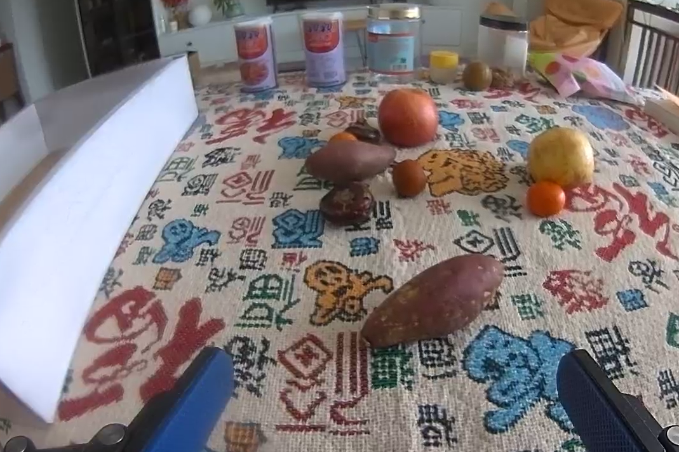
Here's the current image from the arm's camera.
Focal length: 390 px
Q: If a hand at the photo's centre reaches for the yellow pear, does it go right or left?
A: Right
Q: If this photo were mirrored left to right, would the tangerine seen at x=545, y=198 end up on the right half?
A: No
Q: After turning the image 90 degrees clockwise, is the red apple below or above the tangerine seen at x=545, y=198?
A: Above
Q: Suppose the gripper picks items starting from the bottom of the frame and working up. Which of the sweet potato or the yellow pear does it pick second?
A: The yellow pear
Q: Suppose a straight sweep across the picture passes the red apple and then the yellow pear. Does it end on the left or right side?
A: Right
Q: Discarding the one that sits higher in the picture, which of the sweet potato or the tangerine seen at x=545, y=198 is kept?
A: The sweet potato
